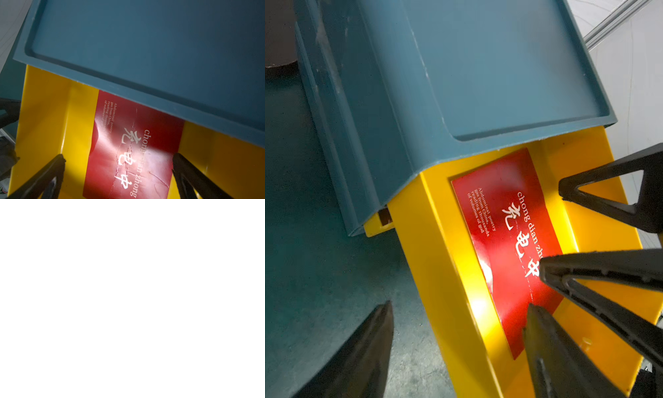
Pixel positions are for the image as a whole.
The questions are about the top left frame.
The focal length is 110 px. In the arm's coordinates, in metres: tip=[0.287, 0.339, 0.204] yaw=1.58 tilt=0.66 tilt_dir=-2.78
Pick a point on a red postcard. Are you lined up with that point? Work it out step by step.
Red postcard: at (136, 146)
Where the gripper would land if lowered vertically: (126, 147)
Error right in the picture ≈ 0.012 m
Error up in the picture ≈ 0.002 m
Picture right, in the arm's axes = (cos(yaw), sin(yaw)) = (cos(1.58), sin(1.58)) = (-0.009, 1.000)
Picture up, in the arm's axes = (-sin(yaw), cos(yaw)) = (-1.000, -0.009)
Move = error right × picture right + error up × picture up = 0.012 × (-0.009, 1.000) + 0.002 × (-1.000, -0.009) = (-0.002, 0.012) m
New position = tip + move = (0.287, 0.339) + (-0.002, 0.012) = (0.285, 0.351) m
Distance to move = √((-0.002)² + 0.012²) = 0.012 m
Lined up (within 0.02 m)? 0.012 < 0.02, so yes
